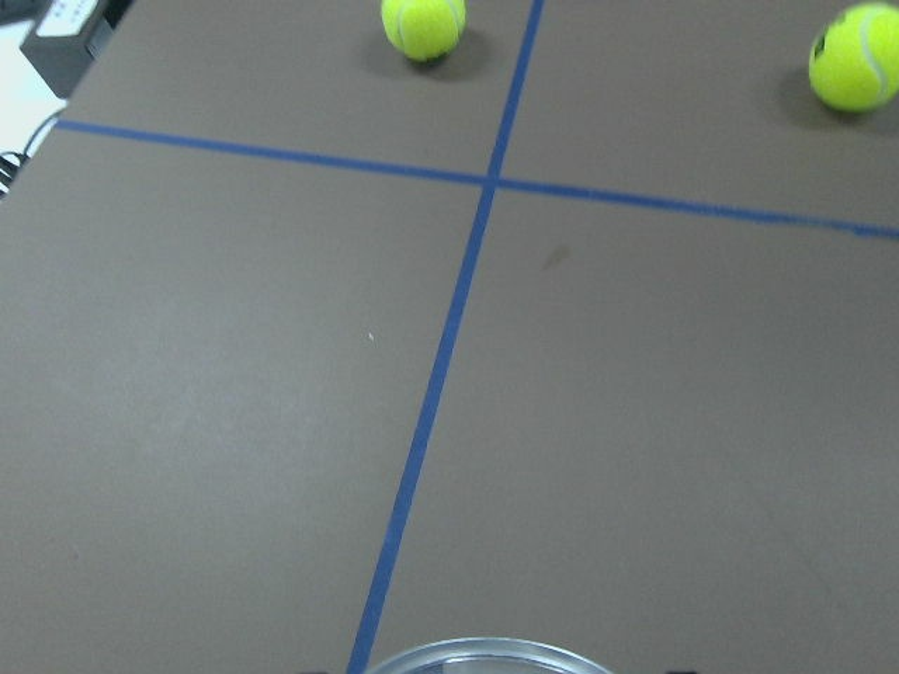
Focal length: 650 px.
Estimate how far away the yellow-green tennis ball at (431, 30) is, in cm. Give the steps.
True size ≈ 6.4 cm
Opposite edges: (385, 30), (461, 30)
Size in the image = 461 − 385 = 76 px
Depth = focal length × true size ÷ size in the image = 650 × 6.4 ÷ 76 = 54.7 cm
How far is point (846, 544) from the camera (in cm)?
35.6
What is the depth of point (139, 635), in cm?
36.8
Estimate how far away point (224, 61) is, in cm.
59.9
